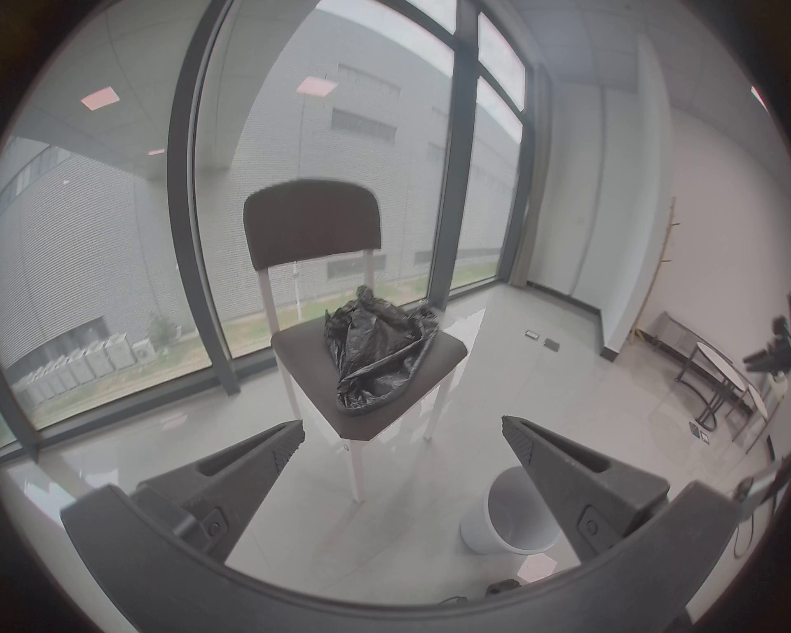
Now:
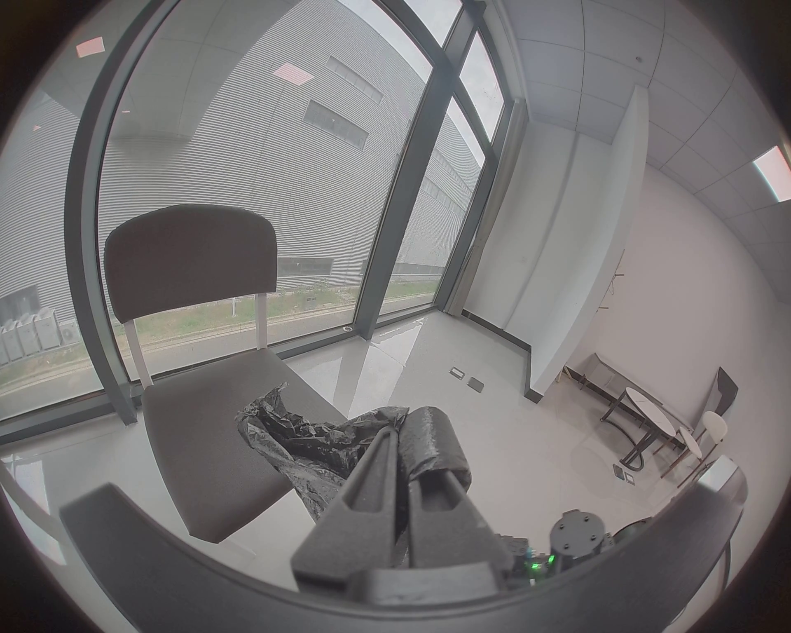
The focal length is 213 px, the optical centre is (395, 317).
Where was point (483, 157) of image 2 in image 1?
[520, 128]
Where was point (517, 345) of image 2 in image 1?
[586, 310]
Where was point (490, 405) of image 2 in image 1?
[568, 363]
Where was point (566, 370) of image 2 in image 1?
[638, 332]
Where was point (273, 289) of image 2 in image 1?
[379, 247]
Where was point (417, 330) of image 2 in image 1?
[486, 301]
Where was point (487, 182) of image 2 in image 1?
[529, 151]
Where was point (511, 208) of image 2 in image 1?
[558, 172]
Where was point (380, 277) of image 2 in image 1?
[448, 250]
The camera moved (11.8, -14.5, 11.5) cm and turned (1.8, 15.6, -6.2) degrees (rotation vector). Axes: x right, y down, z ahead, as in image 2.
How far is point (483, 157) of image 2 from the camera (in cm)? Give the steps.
In image 1: (520, 128)
Lens distortion: too large to triangulate
Depth by eye ≈ 200.1 cm
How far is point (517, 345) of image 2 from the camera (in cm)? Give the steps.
In image 1: (586, 310)
Lens distortion: too large to triangulate
Depth by eye ≈ 259.3 cm
